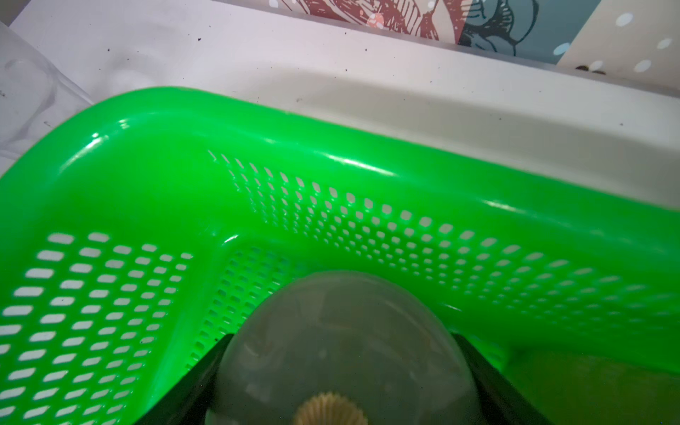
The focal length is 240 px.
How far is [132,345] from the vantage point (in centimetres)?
13.8

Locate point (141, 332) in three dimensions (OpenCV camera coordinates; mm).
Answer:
(-117, 67, 140)

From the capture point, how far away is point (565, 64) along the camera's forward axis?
0.670 ft

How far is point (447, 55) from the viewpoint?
0.667ft

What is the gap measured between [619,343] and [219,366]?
0.520 feet

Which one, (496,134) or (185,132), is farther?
(496,134)

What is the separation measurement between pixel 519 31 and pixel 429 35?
0.072 m

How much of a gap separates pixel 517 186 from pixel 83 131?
157mm

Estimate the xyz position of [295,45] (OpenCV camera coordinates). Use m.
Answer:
(-0.042, -0.145, 0.226)

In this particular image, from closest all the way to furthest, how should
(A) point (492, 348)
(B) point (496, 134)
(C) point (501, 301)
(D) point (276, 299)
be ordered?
1. (D) point (276, 299)
2. (C) point (501, 301)
3. (A) point (492, 348)
4. (B) point (496, 134)

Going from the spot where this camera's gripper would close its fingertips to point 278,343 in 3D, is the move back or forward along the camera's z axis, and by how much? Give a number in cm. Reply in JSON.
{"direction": "back", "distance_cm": 3.1}

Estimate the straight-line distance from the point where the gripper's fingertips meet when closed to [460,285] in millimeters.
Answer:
66

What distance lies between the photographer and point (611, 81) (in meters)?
0.182

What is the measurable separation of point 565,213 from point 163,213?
171 millimetres

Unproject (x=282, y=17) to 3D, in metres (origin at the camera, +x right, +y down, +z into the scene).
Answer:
(-0.058, -0.180, 0.238)

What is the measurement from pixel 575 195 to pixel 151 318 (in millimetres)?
207

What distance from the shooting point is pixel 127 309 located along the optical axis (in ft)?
0.428

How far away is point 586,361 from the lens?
116 millimetres

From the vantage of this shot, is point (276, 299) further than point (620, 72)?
No

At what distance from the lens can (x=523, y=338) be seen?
0.434 feet

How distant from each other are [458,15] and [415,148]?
0.203 m

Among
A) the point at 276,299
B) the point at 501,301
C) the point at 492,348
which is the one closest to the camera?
the point at 276,299

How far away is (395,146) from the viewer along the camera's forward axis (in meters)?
0.079

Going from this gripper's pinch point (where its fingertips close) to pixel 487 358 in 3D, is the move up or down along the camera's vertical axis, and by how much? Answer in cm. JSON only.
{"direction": "down", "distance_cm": 3.1}

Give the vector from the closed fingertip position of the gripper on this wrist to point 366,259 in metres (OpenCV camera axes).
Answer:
(0.014, -0.025, 0.042)

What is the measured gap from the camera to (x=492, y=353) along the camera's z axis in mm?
141

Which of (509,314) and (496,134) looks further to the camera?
(496,134)
